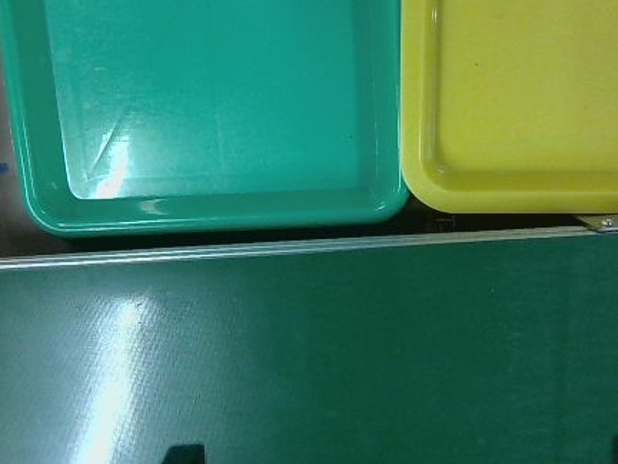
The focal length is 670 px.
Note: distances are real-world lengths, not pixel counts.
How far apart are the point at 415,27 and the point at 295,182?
128 millimetres

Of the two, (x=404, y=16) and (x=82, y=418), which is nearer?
(x=404, y=16)

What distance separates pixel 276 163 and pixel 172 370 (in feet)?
0.48

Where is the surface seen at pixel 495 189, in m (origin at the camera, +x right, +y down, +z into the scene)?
(0.119, -0.027, 0.417)

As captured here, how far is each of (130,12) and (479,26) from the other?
224 millimetres

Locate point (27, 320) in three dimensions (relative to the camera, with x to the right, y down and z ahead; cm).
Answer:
(-16.8, 5.3, 41.2)

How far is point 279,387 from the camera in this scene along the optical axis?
0.41 metres

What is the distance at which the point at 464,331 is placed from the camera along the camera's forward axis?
0.39 m

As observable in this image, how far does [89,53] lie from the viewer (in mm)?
440

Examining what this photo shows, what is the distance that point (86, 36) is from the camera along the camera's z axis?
0.44 m

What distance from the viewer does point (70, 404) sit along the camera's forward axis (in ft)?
1.39

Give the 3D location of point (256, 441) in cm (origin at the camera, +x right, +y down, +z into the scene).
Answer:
(-3.2, 13.0, 42.0)

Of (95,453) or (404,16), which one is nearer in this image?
(404,16)

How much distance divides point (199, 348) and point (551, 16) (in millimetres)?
303

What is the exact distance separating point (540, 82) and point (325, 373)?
23.1 centimetres

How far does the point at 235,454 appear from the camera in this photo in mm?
423

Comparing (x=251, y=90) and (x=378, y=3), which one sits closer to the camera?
(x=378, y=3)

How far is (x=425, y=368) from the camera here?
0.40 meters

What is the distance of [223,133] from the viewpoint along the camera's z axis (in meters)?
0.45

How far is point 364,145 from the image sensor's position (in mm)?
441

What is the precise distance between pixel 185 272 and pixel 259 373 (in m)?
0.08
